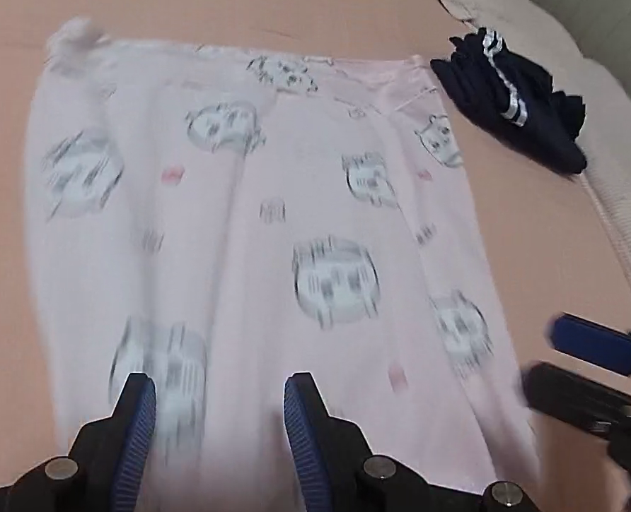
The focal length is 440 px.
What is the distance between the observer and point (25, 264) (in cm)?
13.9

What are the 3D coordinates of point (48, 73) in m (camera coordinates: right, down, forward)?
(-0.139, -0.103, 0.190)

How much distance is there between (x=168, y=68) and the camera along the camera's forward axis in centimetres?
22.9

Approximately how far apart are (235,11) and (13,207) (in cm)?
24.7

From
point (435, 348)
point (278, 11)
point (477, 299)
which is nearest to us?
point (435, 348)

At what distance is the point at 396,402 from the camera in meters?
0.177

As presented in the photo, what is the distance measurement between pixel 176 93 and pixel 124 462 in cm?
19.7

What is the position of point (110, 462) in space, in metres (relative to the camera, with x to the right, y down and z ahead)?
(-0.040, 0.042, 0.074)

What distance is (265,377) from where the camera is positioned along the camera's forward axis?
156 millimetres

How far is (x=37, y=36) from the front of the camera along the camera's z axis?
0.668ft

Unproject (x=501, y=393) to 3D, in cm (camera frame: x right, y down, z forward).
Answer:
(10.4, 7.1, 21.4)

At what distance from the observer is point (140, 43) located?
0.232m

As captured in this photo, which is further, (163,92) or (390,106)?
(390,106)

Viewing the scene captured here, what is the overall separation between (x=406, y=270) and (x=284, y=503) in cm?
12.8

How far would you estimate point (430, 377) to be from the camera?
192mm

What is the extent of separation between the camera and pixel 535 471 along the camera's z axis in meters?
0.209

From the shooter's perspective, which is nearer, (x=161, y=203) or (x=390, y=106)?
(x=161, y=203)

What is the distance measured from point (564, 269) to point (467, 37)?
26.7cm

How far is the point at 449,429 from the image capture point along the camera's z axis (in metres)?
0.183

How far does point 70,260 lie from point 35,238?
0.019 meters

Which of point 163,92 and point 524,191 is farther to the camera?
point 524,191

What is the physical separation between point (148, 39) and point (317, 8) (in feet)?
0.688

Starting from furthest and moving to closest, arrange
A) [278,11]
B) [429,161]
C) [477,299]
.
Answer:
1. [278,11]
2. [429,161]
3. [477,299]
